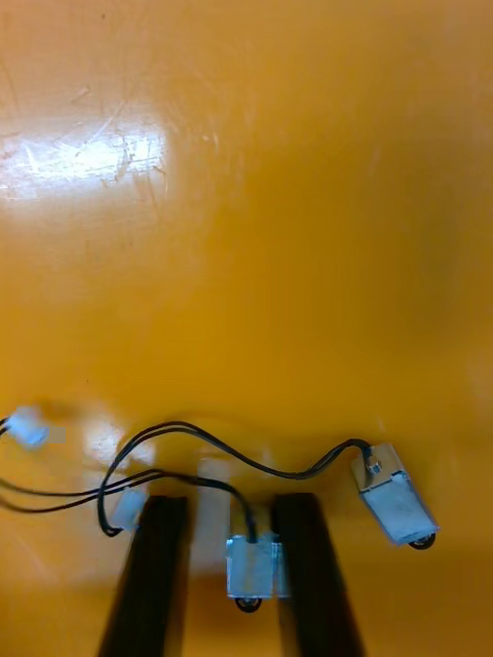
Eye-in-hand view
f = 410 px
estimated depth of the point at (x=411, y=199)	7.2 centimeters
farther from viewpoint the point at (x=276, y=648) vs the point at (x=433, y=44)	The point at (x=276, y=648)
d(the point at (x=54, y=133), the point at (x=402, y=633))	15.0 centimeters
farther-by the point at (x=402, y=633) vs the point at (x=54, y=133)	4.2 centimeters
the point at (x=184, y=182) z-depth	7.2 centimeters
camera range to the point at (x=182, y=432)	9.1 centimeters
